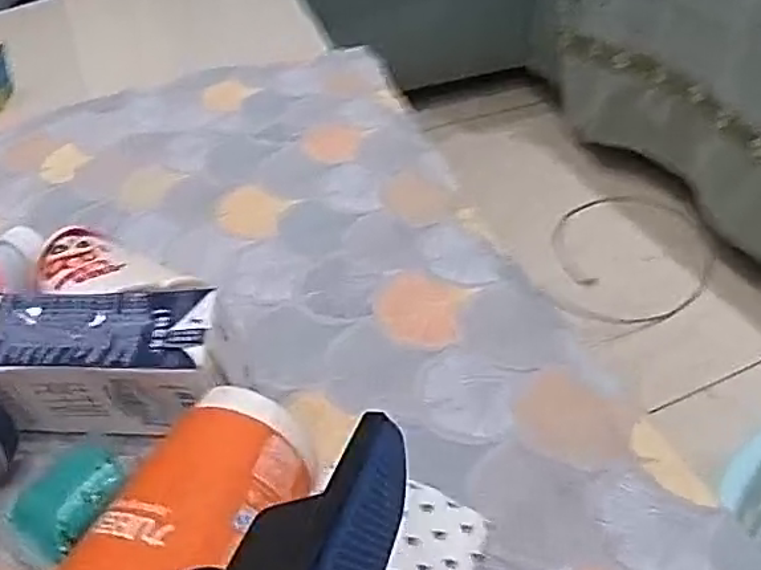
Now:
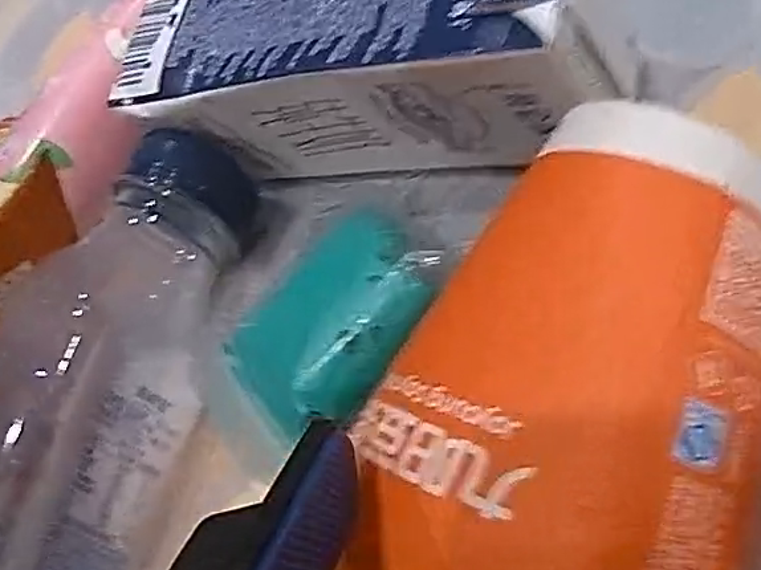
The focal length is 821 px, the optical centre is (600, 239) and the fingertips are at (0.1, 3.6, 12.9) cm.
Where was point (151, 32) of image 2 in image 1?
out of view
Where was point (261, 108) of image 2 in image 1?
[39, 382]
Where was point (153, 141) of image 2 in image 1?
out of view
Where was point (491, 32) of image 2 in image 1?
[171, 358]
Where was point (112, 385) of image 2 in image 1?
out of view
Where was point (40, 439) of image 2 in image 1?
out of view
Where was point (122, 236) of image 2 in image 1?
out of view
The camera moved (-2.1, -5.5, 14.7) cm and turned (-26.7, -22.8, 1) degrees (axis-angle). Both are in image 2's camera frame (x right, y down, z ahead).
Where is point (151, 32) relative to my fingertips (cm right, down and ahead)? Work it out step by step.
In image 1: out of view, so can't triangulate
Estimated depth ≈ 19.0 cm
Right of the camera ≈ -12.0 cm
Down from the camera ≈ -5.5 cm
Offset = (right, down, depth) − fingertips = (-12.0, -5.5, 19.0) − (0.1, 3.6, 12.9) = (-12.1, -9.1, 6.1) cm
Between the fingers? no
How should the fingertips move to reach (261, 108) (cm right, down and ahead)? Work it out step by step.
In image 1: (39, 382)
Lens distortion: too large to triangulate
Estimated depth ≈ 18.3 cm
Right of the camera ≈ -8.1 cm
Down from the camera ≈ -3.2 cm
Offset = (right, down, depth) − fingertips = (-8.1, -3.2, 18.3) − (0.1, 3.6, 12.9) = (-8.2, -6.8, 5.4) cm
Between the fingers? no
